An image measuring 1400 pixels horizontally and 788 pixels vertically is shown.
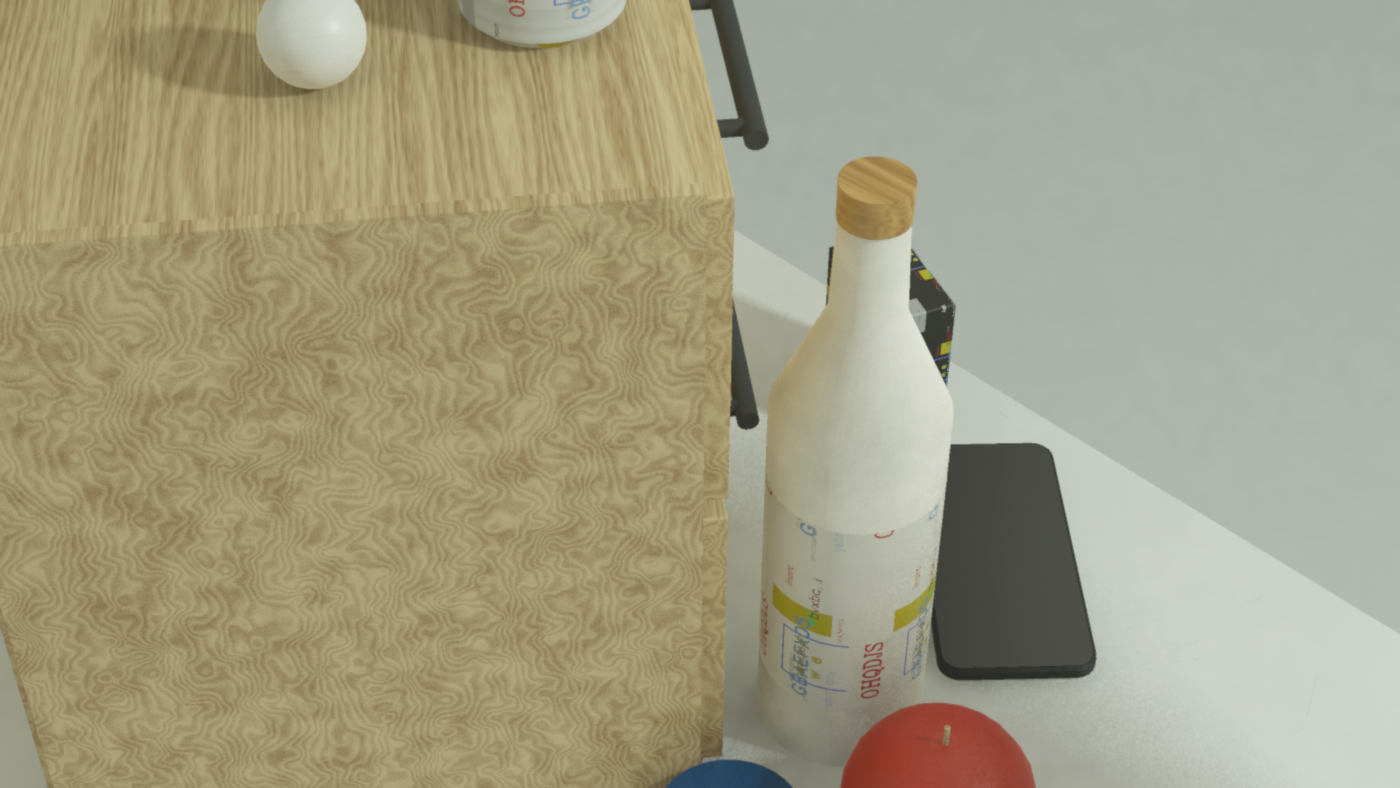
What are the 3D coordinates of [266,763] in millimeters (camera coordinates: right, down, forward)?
(-184, 157, 963)

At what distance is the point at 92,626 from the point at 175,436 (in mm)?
108

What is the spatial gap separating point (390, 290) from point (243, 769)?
26.9 cm

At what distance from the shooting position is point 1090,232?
7.833 feet

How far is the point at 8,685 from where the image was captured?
3.462 feet

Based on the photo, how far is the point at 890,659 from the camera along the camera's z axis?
980 millimetres

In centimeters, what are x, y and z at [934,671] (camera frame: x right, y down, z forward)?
(11.0, 13.1, 106.6)

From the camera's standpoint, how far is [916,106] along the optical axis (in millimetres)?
2557

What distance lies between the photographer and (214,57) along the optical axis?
2.797ft

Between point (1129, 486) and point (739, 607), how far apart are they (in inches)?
8.59

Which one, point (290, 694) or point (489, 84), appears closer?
point (489, 84)

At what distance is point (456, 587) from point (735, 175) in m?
1.589

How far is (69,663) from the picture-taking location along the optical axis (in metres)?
0.906

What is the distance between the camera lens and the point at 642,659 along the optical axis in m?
0.949

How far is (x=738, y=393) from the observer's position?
107.6cm

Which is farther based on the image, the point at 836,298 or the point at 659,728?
the point at 659,728
